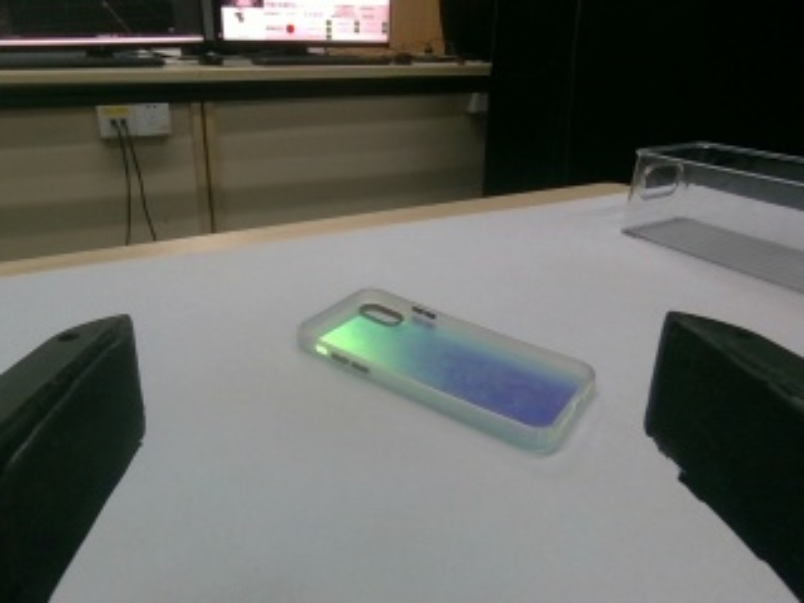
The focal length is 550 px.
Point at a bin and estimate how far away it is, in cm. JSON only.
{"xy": [762, 214], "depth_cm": 38.5}
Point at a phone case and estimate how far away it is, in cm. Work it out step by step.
Location: (450, 368)
Opposite edges: (311, 319), (578, 414)
Span in the image = √((578 − 311)² + (414 − 319)²) = 283 px
Physical span ≈ 15.6 cm
Depth = focal length × physical span / span in the image = 550 × 15.6 / 283 = 30.3 cm
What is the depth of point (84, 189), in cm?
133.8
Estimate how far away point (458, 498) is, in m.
0.21
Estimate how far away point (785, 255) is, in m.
0.38
